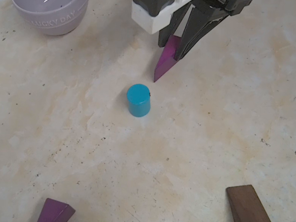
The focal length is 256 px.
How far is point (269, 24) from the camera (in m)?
0.37
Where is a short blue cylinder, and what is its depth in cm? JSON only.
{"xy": [139, 101], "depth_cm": 30.5}
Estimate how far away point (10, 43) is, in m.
0.41
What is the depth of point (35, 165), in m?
0.32
